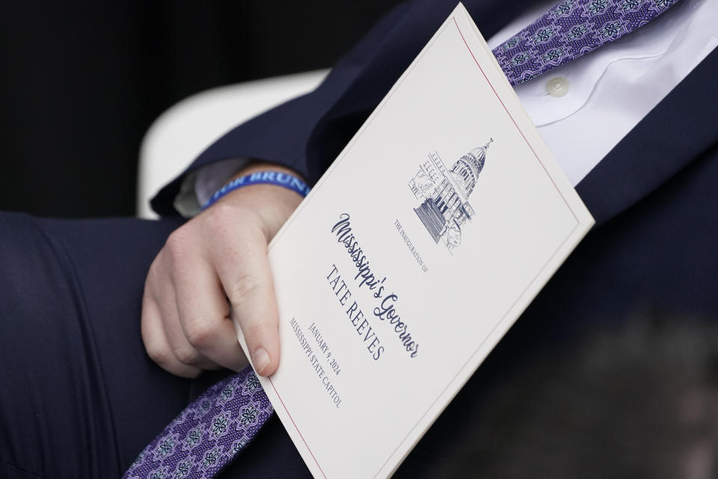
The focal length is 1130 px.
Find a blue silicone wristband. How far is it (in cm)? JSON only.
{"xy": [260, 179], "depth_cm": 65.5}
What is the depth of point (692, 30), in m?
0.52
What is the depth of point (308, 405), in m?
0.50
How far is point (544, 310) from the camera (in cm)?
50.5
